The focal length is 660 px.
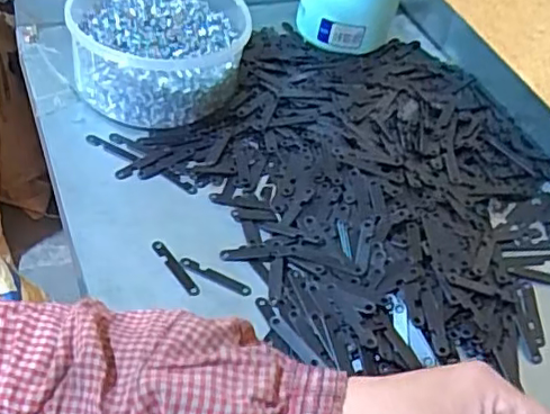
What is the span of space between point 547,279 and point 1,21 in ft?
4.303

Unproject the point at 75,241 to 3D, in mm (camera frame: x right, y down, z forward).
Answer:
(-138, 23, 446)

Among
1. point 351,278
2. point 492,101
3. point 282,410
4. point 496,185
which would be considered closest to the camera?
point 282,410

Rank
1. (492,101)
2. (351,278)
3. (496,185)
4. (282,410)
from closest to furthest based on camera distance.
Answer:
(282,410) < (351,278) < (496,185) < (492,101)

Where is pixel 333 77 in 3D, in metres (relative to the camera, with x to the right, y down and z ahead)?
(0.050, -0.116, 0.626)

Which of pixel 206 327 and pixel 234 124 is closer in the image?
pixel 206 327

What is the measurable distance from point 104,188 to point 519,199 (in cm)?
31.9

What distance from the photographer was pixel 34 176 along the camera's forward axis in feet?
5.130

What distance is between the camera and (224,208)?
489mm

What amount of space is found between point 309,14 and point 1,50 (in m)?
0.978

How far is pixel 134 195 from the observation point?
1.605 feet

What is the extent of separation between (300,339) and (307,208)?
0.109m

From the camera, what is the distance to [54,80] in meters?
0.568

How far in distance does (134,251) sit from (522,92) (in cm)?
39.6

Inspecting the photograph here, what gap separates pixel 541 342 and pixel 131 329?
27.7 centimetres

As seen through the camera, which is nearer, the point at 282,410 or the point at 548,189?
the point at 282,410

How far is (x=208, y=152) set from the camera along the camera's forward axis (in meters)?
0.529

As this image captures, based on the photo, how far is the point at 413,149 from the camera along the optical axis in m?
0.549

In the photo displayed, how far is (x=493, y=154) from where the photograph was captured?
22.65 inches

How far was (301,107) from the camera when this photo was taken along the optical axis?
22.89 inches

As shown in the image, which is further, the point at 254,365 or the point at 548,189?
the point at 548,189

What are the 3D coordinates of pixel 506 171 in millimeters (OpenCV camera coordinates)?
(181, -26, 565)

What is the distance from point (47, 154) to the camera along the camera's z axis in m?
0.508
